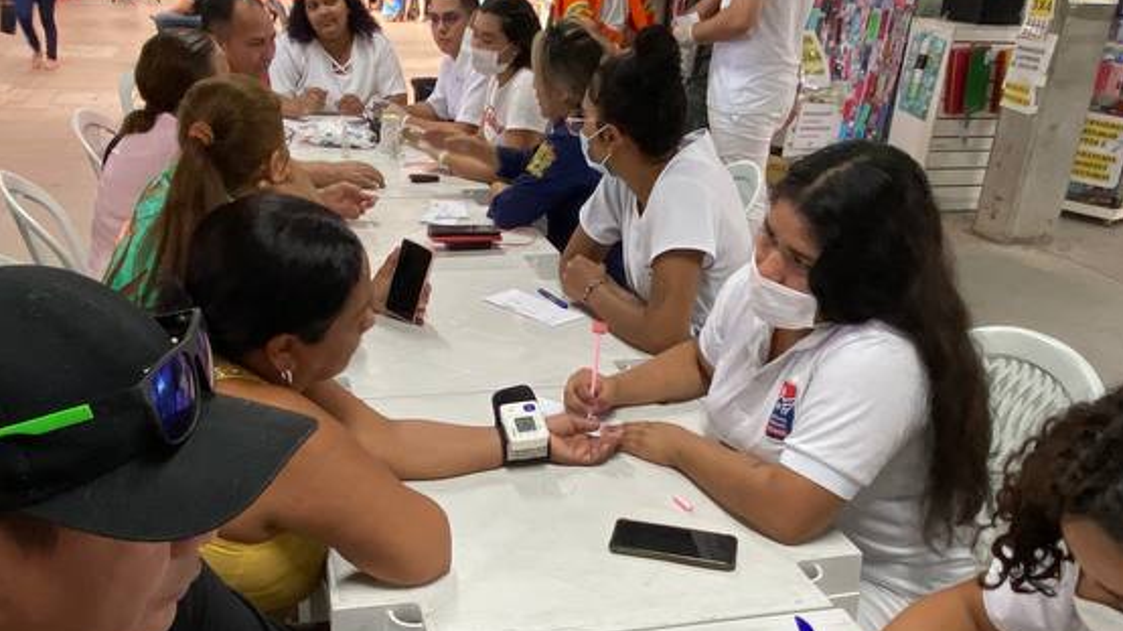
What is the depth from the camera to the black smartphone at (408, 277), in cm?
249.2
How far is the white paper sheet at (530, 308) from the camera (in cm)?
268.2
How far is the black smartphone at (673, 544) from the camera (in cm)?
162.3
